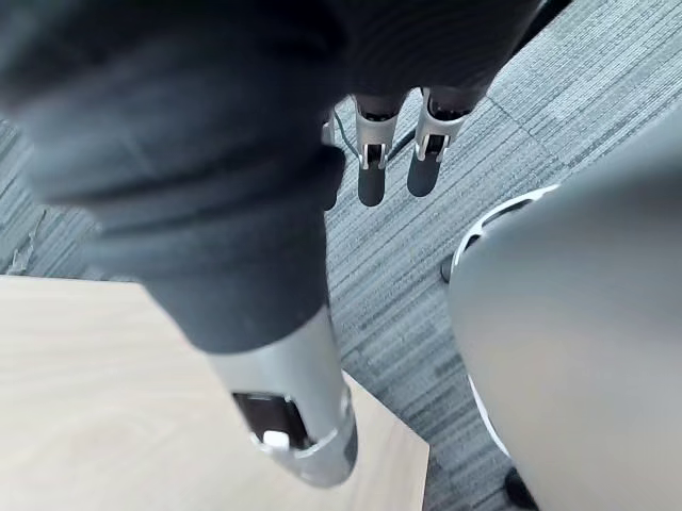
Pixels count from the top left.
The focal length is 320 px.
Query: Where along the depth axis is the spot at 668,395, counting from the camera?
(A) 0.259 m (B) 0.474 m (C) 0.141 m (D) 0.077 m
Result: D
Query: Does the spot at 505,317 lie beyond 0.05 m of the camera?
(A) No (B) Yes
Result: B
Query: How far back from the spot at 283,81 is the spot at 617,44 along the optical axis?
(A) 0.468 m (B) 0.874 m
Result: A
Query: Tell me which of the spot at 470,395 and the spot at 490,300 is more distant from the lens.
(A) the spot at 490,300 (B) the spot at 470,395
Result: B
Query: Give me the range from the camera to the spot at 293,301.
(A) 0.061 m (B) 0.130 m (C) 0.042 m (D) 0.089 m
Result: A
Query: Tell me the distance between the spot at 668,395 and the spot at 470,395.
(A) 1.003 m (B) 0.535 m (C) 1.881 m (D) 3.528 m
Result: B
